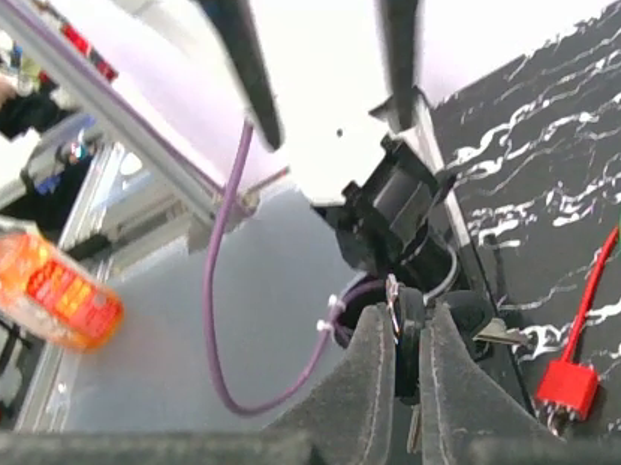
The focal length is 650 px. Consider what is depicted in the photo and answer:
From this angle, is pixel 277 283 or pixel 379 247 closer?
pixel 379 247

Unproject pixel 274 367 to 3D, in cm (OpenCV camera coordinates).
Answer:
(-3.1, 12.5, 61.7)

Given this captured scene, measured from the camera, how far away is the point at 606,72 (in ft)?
1.993

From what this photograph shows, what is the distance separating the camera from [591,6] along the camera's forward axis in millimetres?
695

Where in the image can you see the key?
[406, 352]

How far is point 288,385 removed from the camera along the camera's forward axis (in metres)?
0.589

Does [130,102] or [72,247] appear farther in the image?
[72,247]

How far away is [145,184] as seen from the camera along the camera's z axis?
1.009 metres

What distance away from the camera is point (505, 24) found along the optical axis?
0.738 meters

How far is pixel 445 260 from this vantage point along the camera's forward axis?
51.6cm

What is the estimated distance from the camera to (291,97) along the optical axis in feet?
1.462

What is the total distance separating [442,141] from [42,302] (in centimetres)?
47.5

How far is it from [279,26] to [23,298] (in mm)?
410

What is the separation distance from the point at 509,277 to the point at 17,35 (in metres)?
0.540

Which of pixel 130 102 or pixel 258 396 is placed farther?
pixel 130 102

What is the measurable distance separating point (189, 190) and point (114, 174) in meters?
0.337

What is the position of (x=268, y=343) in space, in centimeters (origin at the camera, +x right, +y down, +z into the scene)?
(-3.8, 10.8, 64.7)

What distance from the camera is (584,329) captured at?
0.440 metres
